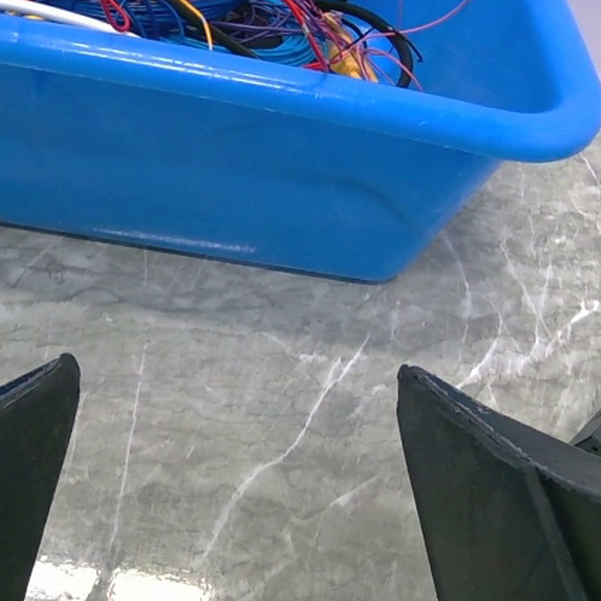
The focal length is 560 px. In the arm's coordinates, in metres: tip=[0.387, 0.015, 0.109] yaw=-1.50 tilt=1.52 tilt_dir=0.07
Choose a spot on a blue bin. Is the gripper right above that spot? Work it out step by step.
Blue bin: at (232, 178)
Where the gripper would land: (210, 490)
Error right in the image ≈ -0.004 m
Error up in the image ≈ 0.103 m
Image right, in the arm's axes = (cos(yaw), sin(yaw)) = (cos(-1.50), sin(-1.50)) = (0.071, -0.997)
Image up, in the arm's axes = (-sin(yaw), cos(yaw)) = (0.997, 0.071)
Move = error right × image right + error up × image up = -0.004 × (0.071, -0.997) + 0.103 × (0.997, 0.071) = (0.102, 0.011) m
Target = tip + move = (0.387, 0.015) + (0.102, 0.011) = (0.489, 0.026) m
Distance to move = √(0.102² + 0.011²) = 0.103 m
Lined up (within 0.02 m)? 0.103 ≥ 0.02, so no
